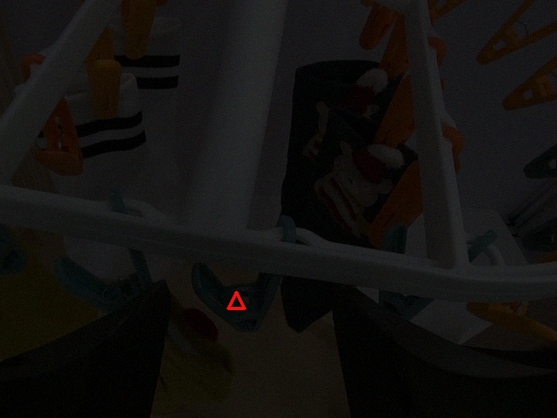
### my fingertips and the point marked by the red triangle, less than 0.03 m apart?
Yep

